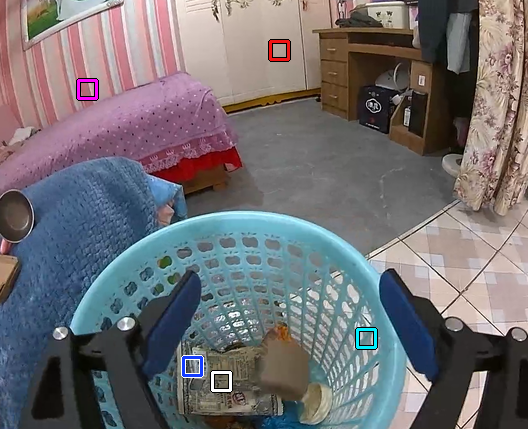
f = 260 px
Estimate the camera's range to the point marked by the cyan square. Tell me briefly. Maybe 0.167 metres.
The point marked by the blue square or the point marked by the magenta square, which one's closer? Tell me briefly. Looks like the point marked by the blue square.
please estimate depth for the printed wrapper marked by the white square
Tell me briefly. 0.245 metres from the camera.
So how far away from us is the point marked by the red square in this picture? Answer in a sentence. It's 2.142 metres away.
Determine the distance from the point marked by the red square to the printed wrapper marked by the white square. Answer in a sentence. It comes to 2.614 metres.
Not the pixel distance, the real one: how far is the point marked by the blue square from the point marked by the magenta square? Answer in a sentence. It's about 3.073 metres.
